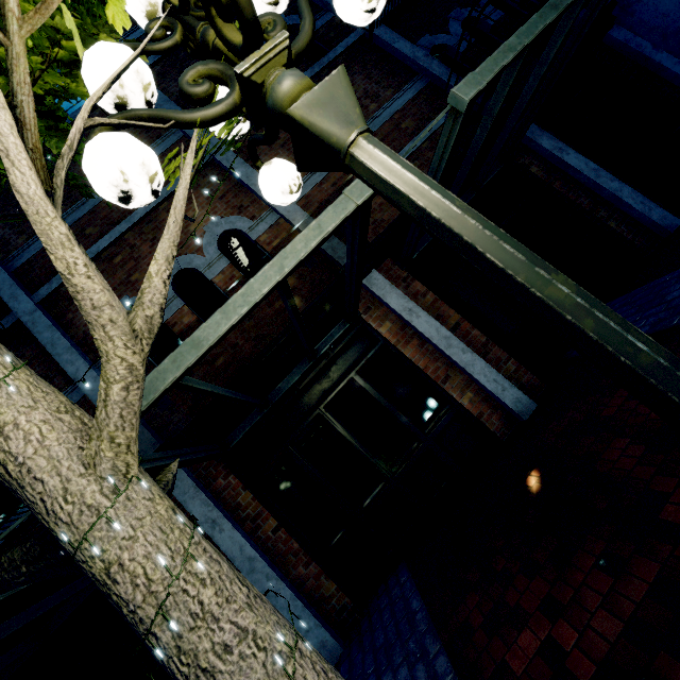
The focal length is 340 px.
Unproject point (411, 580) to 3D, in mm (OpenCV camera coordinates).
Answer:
(843, 2830, 3998)

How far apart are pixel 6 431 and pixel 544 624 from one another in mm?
3073

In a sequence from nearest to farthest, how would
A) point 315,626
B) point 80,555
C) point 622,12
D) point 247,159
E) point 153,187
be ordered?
point 80,555 → point 153,187 → point 315,626 → point 247,159 → point 622,12

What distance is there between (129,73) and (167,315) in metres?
4.57

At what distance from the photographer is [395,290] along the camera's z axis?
525 cm

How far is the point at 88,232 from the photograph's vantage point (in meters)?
5.73

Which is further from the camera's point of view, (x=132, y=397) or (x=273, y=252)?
(x=273, y=252)

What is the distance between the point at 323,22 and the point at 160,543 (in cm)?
909

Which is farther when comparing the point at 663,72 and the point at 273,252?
the point at 663,72

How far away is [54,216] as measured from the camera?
3.05 feet

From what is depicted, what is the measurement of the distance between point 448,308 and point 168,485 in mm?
4773

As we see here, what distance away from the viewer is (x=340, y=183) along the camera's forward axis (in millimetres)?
5922

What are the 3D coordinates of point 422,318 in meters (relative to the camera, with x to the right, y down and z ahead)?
(1.24, -0.33, 5.14)

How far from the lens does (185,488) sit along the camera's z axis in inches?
180

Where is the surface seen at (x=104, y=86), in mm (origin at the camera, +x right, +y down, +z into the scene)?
(-714, -769, 1032)

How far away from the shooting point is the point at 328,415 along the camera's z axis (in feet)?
16.6

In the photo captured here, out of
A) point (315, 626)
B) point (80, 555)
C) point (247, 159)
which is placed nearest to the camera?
point (80, 555)

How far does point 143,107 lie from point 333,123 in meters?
0.79

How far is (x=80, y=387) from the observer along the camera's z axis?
4930 mm

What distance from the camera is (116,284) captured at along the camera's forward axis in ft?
18.0

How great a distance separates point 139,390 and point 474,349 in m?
4.83

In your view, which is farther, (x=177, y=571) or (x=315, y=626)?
(x=315, y=626)

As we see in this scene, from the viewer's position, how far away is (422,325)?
5.11 meters
